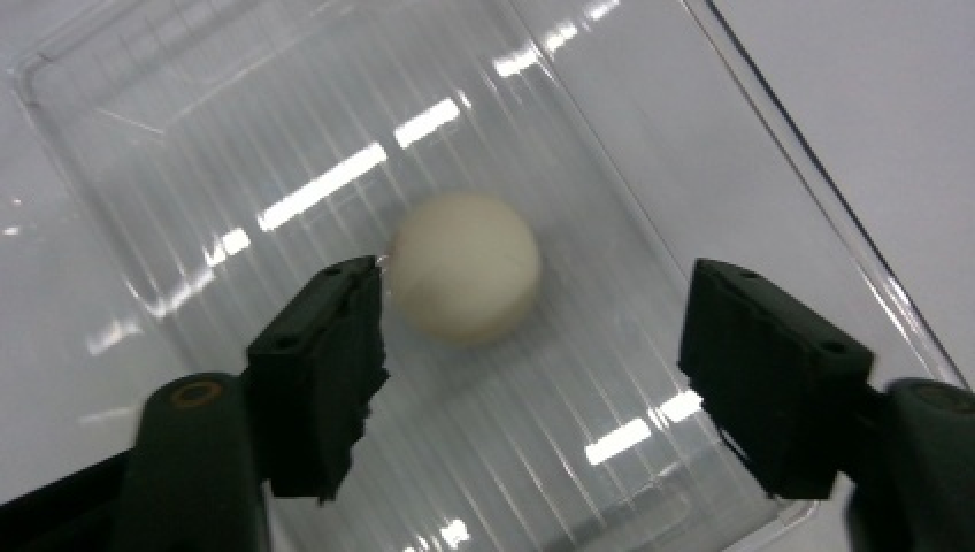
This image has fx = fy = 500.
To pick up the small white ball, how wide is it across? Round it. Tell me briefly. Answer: About 4 cm, judging by the image.
